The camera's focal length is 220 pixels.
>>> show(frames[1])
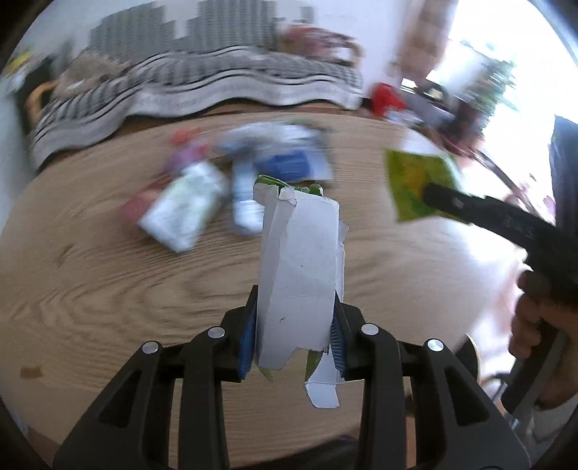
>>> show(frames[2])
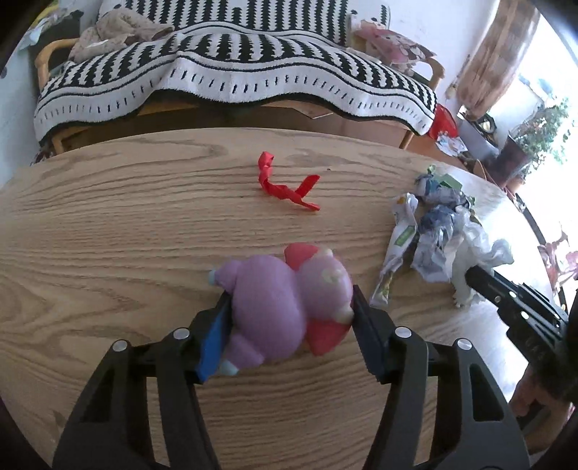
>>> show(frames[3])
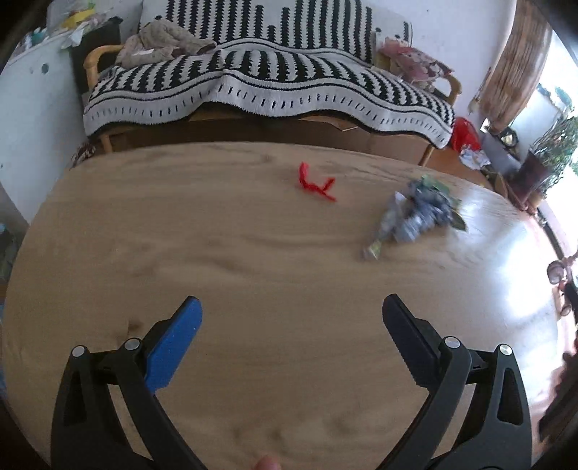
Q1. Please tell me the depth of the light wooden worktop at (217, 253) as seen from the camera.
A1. 21.5 cm

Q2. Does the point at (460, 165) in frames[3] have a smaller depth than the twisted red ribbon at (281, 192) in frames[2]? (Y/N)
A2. N

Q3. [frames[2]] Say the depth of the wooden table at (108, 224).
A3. 13.1 cm

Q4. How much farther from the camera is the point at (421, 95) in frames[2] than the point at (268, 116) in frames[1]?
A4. 25.2 cm

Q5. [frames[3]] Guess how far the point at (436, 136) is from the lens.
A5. 83.3 cm

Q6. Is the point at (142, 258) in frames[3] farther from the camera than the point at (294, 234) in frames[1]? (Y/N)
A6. Y

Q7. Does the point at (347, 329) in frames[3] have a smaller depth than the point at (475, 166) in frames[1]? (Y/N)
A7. Y

